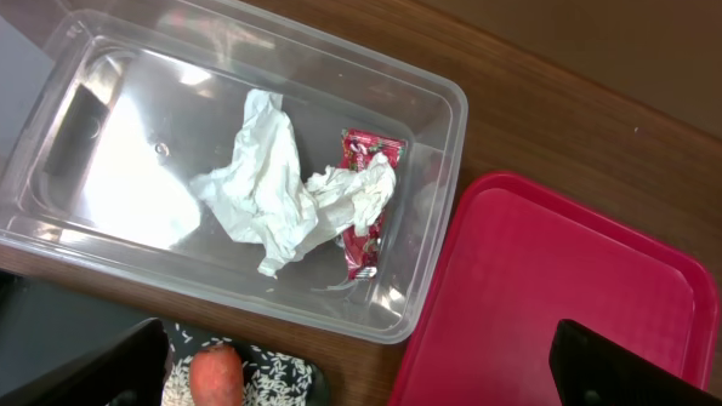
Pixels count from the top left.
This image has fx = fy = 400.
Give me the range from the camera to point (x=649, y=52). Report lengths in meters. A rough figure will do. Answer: Roughly 0.39m from the viewpoint.
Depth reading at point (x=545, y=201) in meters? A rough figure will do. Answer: The camera is 0.39m from point (x=545, y=201).
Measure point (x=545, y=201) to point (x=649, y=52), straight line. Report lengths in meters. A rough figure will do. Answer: Roughly 0.18m in a straight line.
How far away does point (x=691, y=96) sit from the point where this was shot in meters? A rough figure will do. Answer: The depth is 0.41m.
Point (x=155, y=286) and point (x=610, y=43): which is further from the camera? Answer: It would be point (x=610, y=43).
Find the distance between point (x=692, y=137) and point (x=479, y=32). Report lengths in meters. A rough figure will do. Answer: Roughly 0.28m in a straight line.
